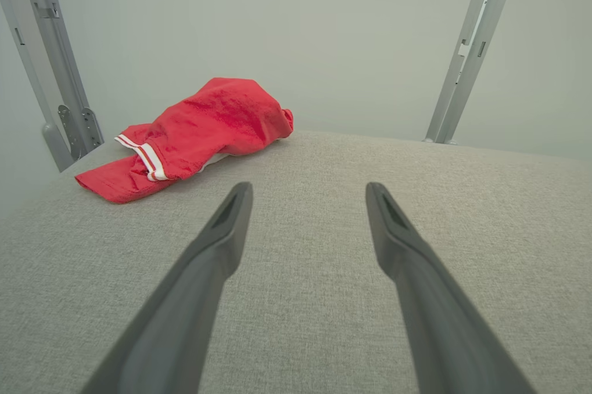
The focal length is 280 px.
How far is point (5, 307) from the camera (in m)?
0.19
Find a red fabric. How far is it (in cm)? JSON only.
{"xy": [229, 120], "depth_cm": 35.9}
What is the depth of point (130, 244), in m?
0.24
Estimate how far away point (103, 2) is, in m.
0.64
